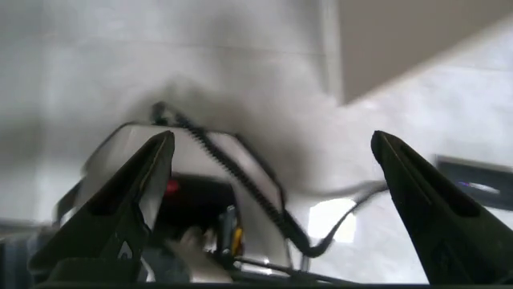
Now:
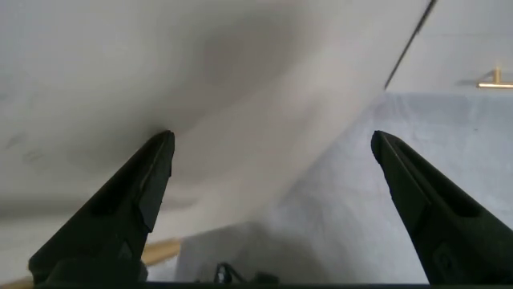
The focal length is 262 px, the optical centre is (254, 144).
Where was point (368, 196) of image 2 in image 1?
[317, 57]
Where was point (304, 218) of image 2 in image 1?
[261, 82]
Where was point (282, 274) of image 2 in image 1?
[243, 132]
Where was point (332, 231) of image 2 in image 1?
[285, 91]
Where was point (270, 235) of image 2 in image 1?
[230, 100]
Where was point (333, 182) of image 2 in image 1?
[287, 47]
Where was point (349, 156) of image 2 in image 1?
[302, 21]
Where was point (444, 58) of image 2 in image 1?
out of view
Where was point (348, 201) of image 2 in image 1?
[300, 63]
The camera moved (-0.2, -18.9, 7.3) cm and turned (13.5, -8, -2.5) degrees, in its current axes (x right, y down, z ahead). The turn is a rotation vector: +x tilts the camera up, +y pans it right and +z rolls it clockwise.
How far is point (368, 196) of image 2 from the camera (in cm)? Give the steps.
In image 1: (317, 57)
Lens distortion: small
Without the rotation = (317, 57) rotated by (-13.5, 8, 2.5) degrees = (356, 123)
Parallax in y = 123 - 196 = -73 px
Pixels from centre = 123 - 144 = -21 px
Depth = (focal length * move down - pixels from centre * move ahead) / parallax = (262 * (-18.9) - (-21) * 7.3) / (-73) = (-4951.8 - (-153.3)) / (-73) = -4798.5 / (-73) = 65.7 cm
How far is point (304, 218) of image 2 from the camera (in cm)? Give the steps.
In image 1: (261, 82)
Lens distortion: small
Without the rotation = (261, 82) rotated by (-13.5, 8, 2.5) degrees = (299, 146)
Parallax in y = 146 - 218 = -72 px
Pixels from centre = 146 - 144 = 2 px
Depth = (focal length * move down - pixels from centre * move ahead) / parallax = (262 * (-18.9) - 2 * 7.3) / (-72) = (-4951.8 - 14.6) / (-72) = -4966.4 / (-72) = 69.0 cm
